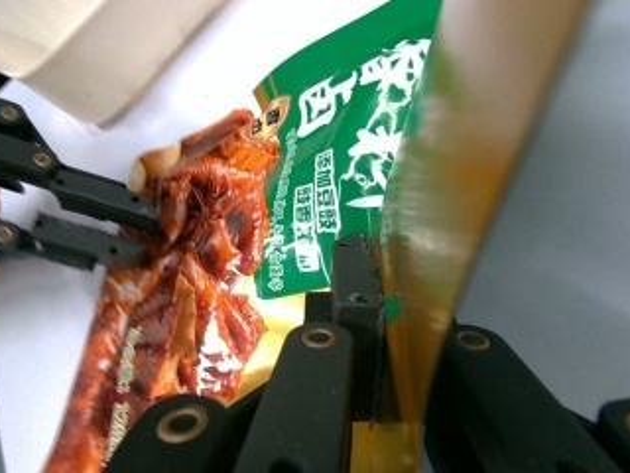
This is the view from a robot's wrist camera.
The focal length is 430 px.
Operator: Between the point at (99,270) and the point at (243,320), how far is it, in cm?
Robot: around 10.7 cm
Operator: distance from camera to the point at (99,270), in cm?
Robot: around 20.4 cm
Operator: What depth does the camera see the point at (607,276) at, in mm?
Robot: around 98 mm
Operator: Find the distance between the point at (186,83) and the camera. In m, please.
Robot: around 0.253 m
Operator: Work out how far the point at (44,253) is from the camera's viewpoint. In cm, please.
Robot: around 17.0 cm
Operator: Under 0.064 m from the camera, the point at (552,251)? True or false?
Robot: false
